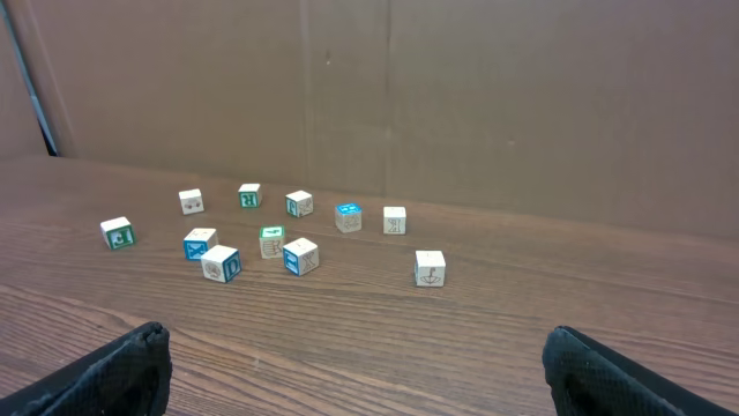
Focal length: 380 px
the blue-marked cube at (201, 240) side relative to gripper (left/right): left
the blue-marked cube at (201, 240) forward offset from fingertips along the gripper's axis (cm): 32.7
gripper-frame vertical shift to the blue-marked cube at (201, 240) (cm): 15.9 down
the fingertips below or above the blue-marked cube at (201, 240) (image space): below
